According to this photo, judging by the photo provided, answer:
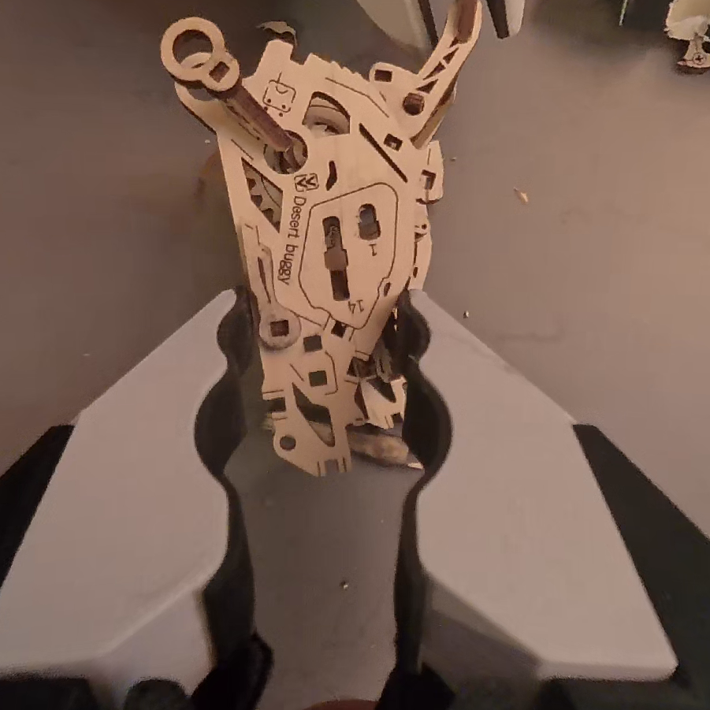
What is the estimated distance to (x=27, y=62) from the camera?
20.6 cm

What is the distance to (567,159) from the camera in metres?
0.192

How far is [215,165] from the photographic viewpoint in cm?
19.9

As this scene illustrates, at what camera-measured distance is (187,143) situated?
0.657 ft

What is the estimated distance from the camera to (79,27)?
20.7 centimetres

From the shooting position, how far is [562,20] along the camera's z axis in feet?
0.644

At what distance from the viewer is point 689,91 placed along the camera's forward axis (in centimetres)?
19.1

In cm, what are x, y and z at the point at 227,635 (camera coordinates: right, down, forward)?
(-1.5, 3.3, 7.3)

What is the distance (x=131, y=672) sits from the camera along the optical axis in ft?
0.204

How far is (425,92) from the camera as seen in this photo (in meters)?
0.148
